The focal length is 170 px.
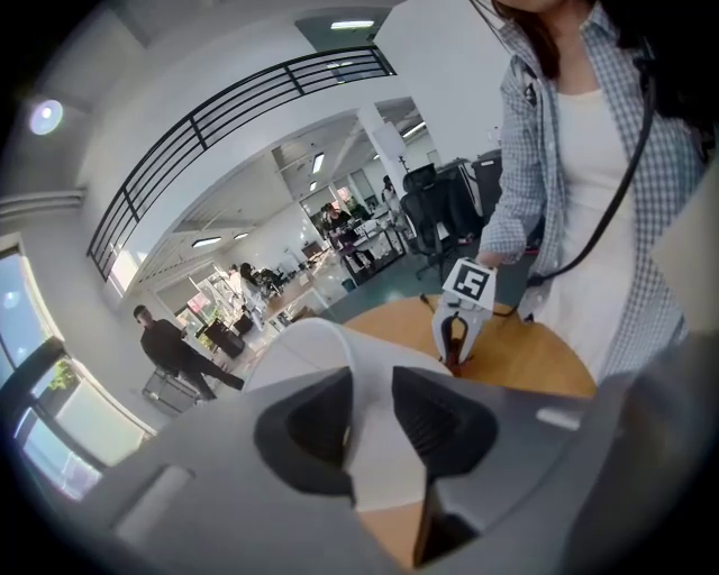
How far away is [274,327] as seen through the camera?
8.363 ft

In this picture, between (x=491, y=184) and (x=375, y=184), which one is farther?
(x=375, y=184)

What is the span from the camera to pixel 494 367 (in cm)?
32.5

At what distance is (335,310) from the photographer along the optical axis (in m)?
2.531

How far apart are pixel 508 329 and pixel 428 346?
232 millimetres

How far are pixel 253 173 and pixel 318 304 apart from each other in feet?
8.412

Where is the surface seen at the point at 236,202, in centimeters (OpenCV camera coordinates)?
(-261.2, -169.6, 273.1)

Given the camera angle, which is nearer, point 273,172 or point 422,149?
point 273,172

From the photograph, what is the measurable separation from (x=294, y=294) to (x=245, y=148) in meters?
2.107

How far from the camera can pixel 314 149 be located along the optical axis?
2759 millimetres

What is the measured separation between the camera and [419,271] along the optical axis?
1.988 meters

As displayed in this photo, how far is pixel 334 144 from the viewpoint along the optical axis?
292.5 cm

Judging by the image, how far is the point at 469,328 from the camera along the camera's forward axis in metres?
0.282

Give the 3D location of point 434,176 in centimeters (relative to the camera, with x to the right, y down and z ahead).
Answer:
(54.9, -88.0, 116.5)

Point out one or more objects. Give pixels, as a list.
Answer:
- shade wall [337, 361]

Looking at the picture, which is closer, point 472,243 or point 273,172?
point 472,243

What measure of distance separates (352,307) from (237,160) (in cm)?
244.1

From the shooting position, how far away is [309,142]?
7.873 ft
